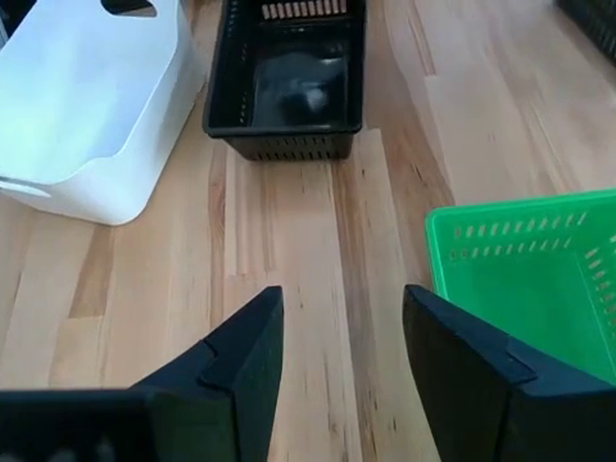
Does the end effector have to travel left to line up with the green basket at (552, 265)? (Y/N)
N
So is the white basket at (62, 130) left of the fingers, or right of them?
left
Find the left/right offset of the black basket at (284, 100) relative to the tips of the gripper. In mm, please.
32 mm left
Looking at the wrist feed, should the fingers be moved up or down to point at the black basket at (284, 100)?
up
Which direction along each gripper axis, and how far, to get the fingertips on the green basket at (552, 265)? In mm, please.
151 mm right, then 60 mm down, then 154 mm forward
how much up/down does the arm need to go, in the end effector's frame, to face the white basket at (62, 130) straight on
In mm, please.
9 mm up
